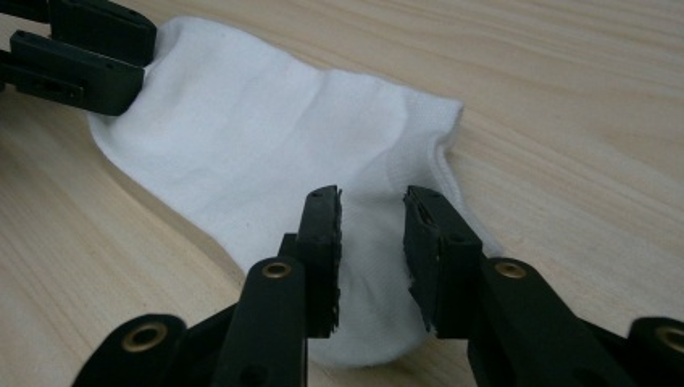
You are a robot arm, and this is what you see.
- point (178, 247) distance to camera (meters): 0.130
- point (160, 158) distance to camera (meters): 0.135
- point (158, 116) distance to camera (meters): 0.142
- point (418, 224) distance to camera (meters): 0.081
